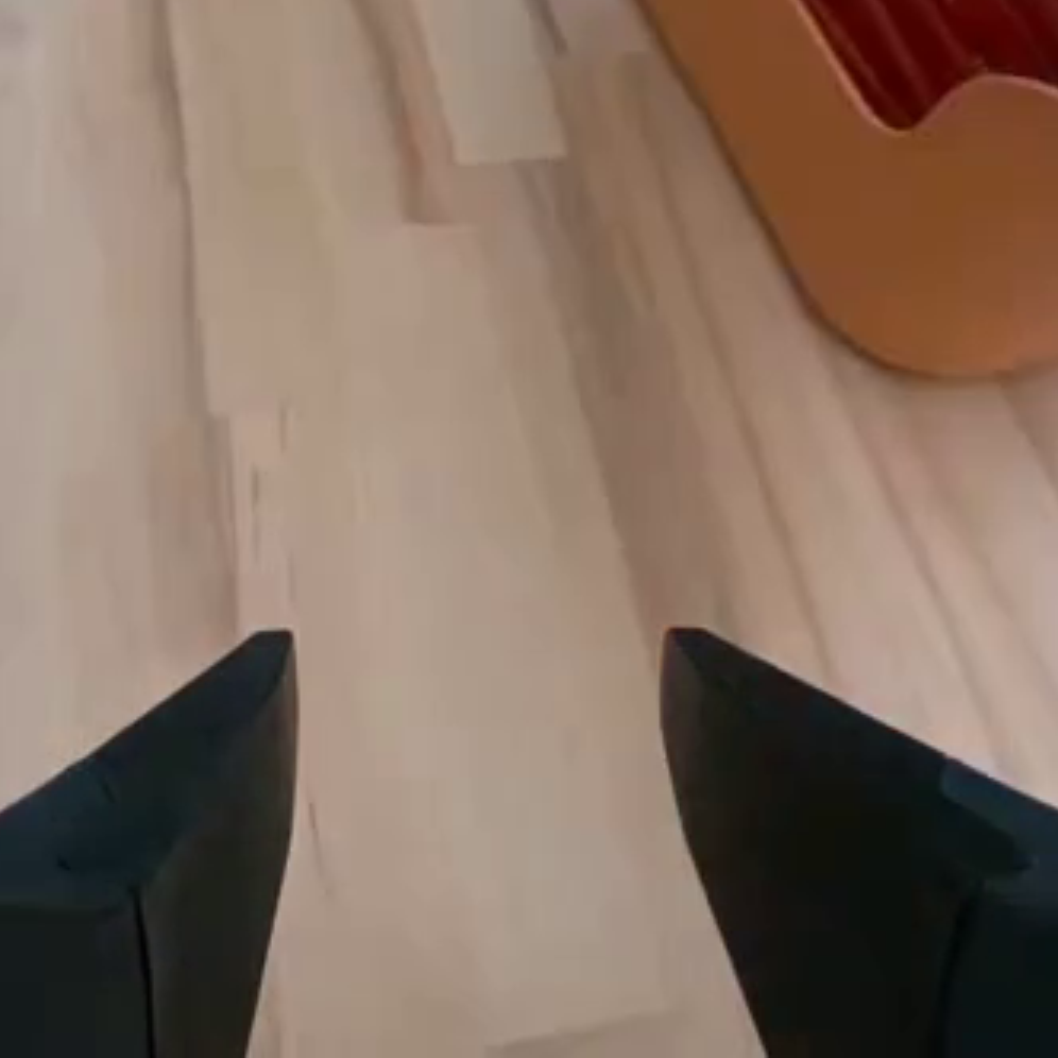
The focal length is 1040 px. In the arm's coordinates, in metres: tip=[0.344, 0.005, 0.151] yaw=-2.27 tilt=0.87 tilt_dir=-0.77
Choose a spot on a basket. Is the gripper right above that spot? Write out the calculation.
Basket: pixel (976, 215)
Where the gripper would land: (384, 892)
Gap right in the image ~ 0.148 m
Gap up in the image ~ 0.155 m
Image right, in the arm's axes = (cos(yaw), sin(yaw)) = (cos(-2.27), sin(-2.27)) = (-0.644, -0.765)
Image up, in the arm's axes = (-sin(yaw), cos(yaw)) = (0.765, -0.644)
Move = gap right * image right + gap up * image up = 0.148 * (-0.644, -0.765) + 0.155 * (0.765, -0.644) = (0.023, -0.213) m
Target = tip + move = (0.344, 0.005) + (0.023, -0.213) = (0.367, -0.208) m
Length of the move = sqrt(0.023**2 + (-0.213)**2) = 0.214 m
Lined up (within 0.02 m)? 0.214 >= 0.02, so no
